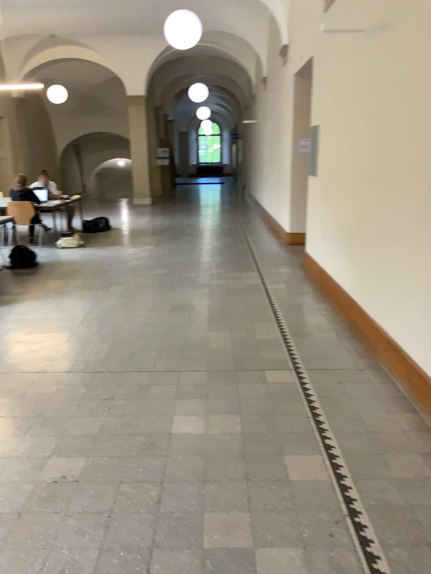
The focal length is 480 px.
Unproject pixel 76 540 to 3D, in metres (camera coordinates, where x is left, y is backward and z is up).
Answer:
(0.56, -1.93, -1.05)

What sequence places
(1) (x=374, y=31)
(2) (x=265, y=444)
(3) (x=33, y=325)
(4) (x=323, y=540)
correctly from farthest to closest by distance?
1. (3) (x=33, y=325)
2. (1) (x=374, y=31)
3. (2) (x=265, y=444)
4. (4) (x=323, y=540)

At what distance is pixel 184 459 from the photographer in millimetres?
2430

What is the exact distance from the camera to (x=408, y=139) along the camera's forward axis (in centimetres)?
292

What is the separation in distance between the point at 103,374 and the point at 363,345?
2.02 m

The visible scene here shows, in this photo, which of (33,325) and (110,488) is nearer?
(110,488)

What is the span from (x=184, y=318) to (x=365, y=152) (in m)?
2.14

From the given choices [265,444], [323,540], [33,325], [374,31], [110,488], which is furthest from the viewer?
[33,325]

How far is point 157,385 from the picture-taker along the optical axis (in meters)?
3.22

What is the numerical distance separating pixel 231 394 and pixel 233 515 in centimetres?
108

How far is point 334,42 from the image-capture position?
181 inches

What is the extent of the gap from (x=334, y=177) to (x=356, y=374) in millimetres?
2163

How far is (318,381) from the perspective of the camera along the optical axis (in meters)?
3.26

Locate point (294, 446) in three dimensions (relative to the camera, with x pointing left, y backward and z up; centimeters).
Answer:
(-42, -254, -88)

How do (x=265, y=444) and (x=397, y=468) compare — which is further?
(x=265, y=444)

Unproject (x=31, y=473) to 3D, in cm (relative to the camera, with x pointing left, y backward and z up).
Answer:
(90, -234, -94)

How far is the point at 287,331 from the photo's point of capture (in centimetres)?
418

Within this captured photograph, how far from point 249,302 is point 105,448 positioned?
2.66 m

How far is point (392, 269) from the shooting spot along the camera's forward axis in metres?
3.23

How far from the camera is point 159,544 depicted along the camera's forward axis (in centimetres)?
191

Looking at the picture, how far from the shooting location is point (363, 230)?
12.5 feet

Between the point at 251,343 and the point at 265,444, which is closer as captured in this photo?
the point at 265,444

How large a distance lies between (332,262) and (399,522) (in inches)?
125
